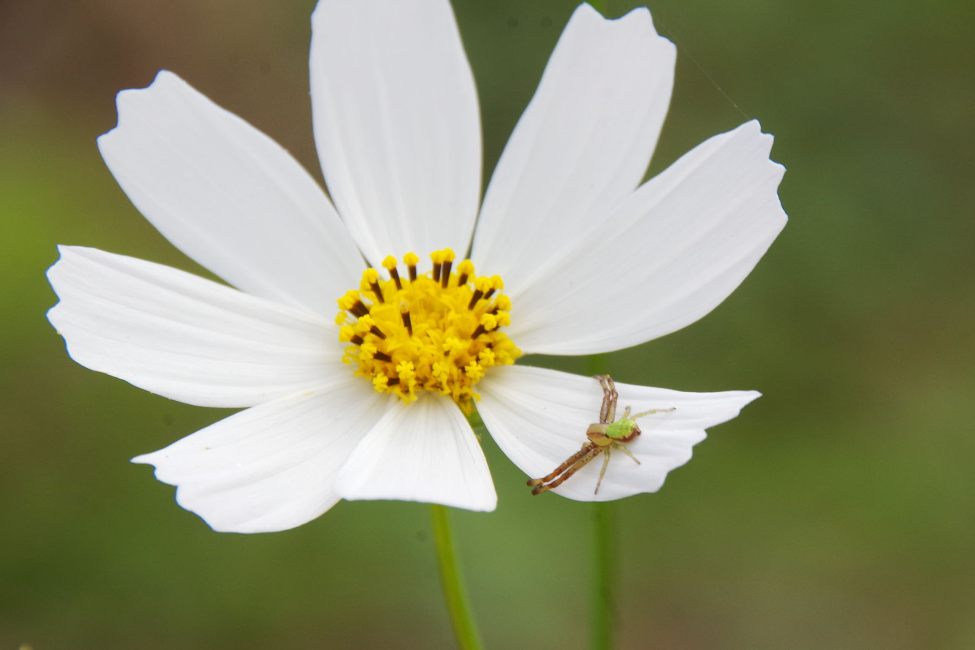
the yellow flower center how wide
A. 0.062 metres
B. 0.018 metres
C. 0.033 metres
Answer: B.
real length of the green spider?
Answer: 0.011 metres
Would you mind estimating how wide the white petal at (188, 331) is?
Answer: 0.012 metres
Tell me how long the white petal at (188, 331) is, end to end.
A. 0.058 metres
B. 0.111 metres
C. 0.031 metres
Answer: C.
